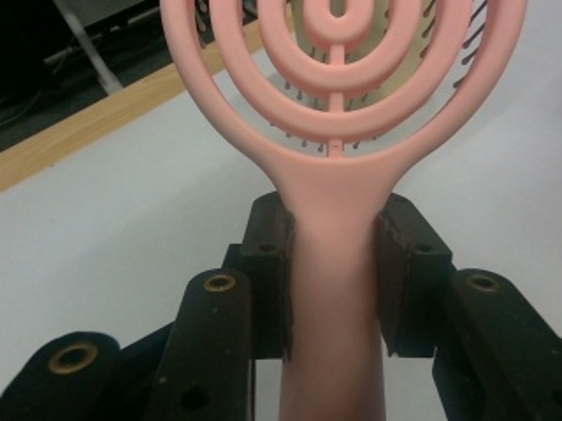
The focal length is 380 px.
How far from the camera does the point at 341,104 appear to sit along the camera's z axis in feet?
0.244

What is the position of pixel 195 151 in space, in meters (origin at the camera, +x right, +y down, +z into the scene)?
(-0.068, -0.047, 0.305)

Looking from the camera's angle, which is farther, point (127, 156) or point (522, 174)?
point (127, 156)

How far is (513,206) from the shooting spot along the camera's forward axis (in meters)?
0.224

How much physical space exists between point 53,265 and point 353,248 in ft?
0.821

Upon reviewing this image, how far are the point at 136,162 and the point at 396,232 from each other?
28.0 cm

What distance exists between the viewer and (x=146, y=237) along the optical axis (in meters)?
0.260

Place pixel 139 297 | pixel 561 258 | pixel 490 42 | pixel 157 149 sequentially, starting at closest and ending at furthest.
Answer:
1. pixel 490 42
2. pixel 561 258
3. pixel 139 297
4. pixel 157 149

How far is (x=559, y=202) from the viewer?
22.0 cm

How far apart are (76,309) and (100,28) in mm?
1542

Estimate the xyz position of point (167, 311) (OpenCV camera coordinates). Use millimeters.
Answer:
(-66, 59, 223)

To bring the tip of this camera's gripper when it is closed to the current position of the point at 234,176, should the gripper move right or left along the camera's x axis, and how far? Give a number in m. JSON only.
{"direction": "left", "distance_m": 0.048}

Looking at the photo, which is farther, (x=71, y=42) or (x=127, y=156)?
(x=71, y=42)

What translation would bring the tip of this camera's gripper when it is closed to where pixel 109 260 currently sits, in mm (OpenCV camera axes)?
(-127, 26, 142)

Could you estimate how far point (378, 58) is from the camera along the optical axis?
0.072 m

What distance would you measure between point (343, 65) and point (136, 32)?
2086 mm

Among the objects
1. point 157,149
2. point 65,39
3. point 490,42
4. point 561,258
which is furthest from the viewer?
point 65,39

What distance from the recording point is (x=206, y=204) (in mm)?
269

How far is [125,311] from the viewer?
0.749 feet

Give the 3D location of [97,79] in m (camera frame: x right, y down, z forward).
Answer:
(-0.765, -0.546, 1.600)

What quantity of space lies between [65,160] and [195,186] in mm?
133

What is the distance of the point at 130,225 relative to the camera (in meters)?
0.269

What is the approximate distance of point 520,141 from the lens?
25.3cm

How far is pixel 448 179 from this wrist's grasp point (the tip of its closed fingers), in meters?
0.165

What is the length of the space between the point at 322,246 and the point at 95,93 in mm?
1770

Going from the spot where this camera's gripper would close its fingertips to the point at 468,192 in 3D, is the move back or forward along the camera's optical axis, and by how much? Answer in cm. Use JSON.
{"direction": "forward", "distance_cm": 12.4}

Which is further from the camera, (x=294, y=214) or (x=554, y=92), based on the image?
(x=554, y=92)
